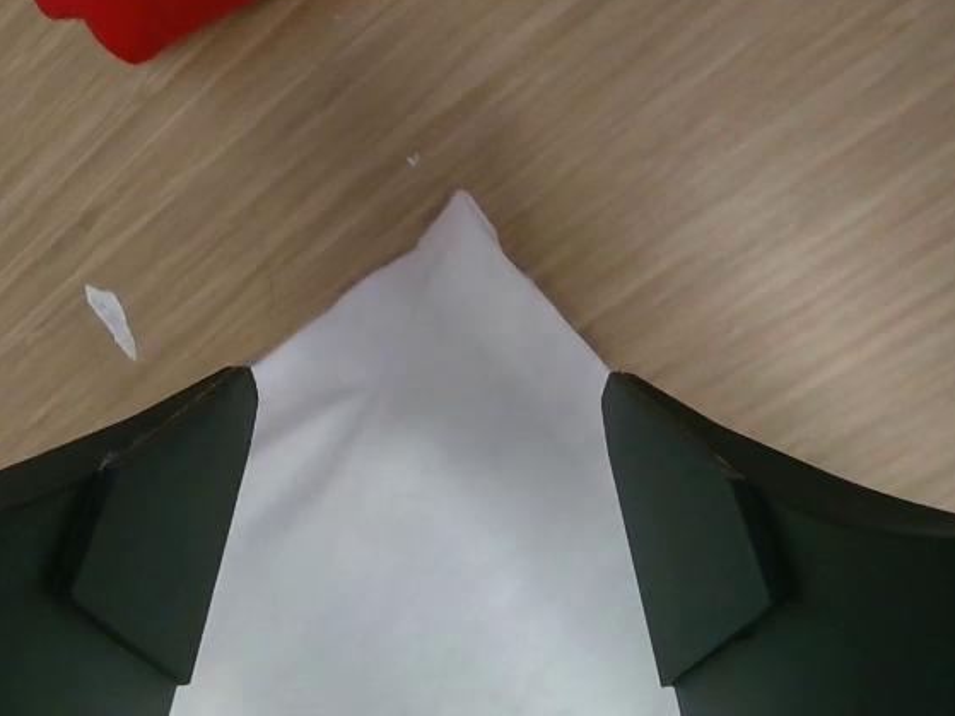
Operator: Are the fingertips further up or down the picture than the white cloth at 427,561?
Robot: Up.
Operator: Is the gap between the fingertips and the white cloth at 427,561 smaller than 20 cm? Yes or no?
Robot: Yes.
